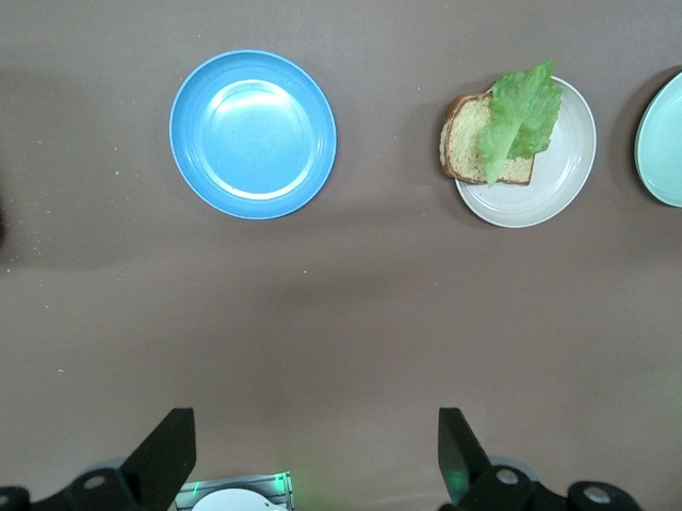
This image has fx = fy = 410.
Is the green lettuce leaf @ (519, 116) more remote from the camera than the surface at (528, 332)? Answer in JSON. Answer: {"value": false}
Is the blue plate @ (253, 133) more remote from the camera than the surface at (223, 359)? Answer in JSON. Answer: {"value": false}
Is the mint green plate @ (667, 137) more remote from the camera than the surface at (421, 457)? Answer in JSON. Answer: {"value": false}
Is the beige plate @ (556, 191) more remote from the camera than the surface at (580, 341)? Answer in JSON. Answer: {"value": false}
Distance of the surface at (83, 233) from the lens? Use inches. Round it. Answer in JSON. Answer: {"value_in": 21}
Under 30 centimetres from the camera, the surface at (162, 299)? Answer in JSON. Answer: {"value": false}
